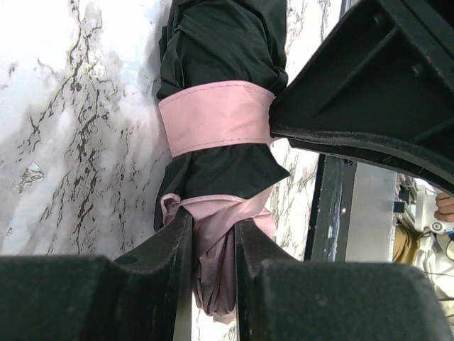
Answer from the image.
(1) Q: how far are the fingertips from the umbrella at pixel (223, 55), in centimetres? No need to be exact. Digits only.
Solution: 8
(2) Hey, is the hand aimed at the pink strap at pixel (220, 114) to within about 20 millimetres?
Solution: no
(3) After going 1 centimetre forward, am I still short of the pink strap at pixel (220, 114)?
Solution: yes
